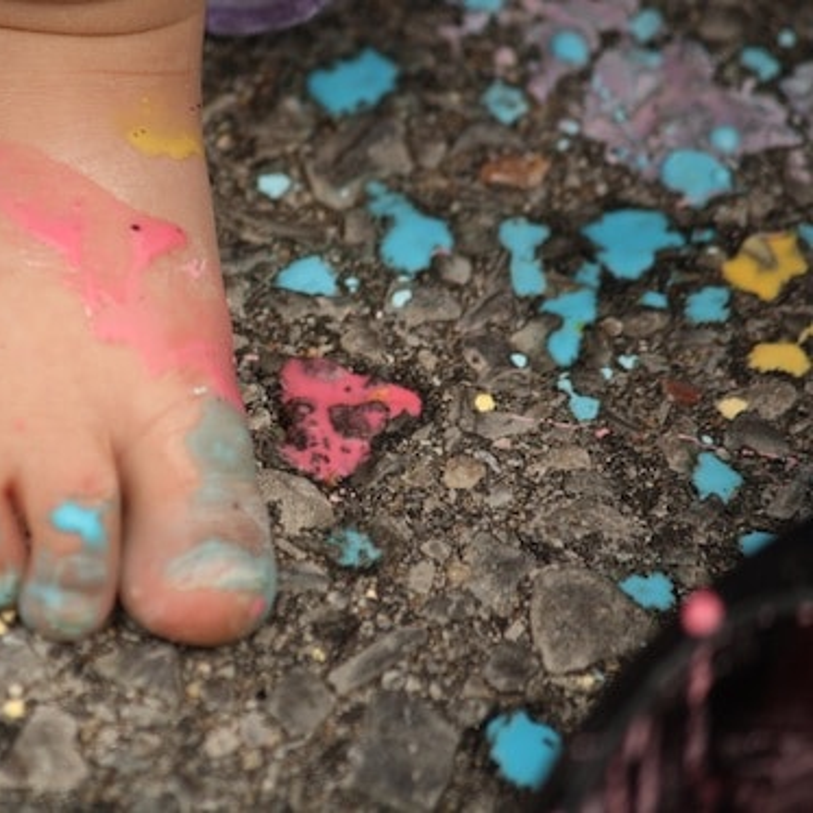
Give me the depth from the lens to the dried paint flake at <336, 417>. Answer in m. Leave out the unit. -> 0.300
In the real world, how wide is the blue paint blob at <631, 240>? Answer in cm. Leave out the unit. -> 1.1
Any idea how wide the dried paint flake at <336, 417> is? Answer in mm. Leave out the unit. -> 15
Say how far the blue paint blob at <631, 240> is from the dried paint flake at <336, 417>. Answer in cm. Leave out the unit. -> 5.1
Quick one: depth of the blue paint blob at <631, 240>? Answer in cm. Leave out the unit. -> 32.5
